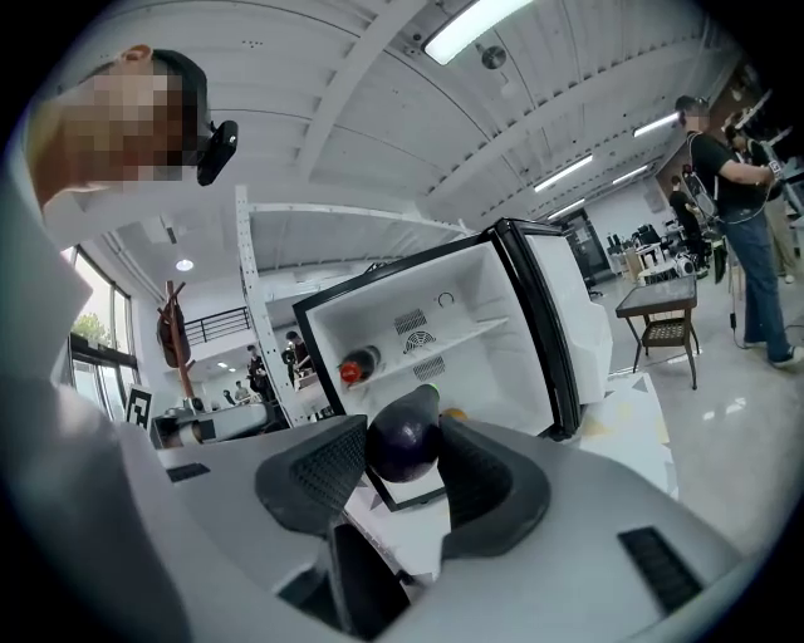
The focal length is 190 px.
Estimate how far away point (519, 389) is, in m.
0.42
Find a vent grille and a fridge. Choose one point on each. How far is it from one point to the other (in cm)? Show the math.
Vent grille: pixel (434, 367), depth ≈ 53.0 cm
Fridge: pixel (490, 315), depth ≈ 43.6 cm
Difference across the image ≈ 19.1 cm
Depth difference = 53.0 − 43.6 = 9.4 cm
Distance = √(difference across the image² + depth difference²) = √(19.1² + 9.4²) = 21.3 cm
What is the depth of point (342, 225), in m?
1.04
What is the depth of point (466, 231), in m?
1.86
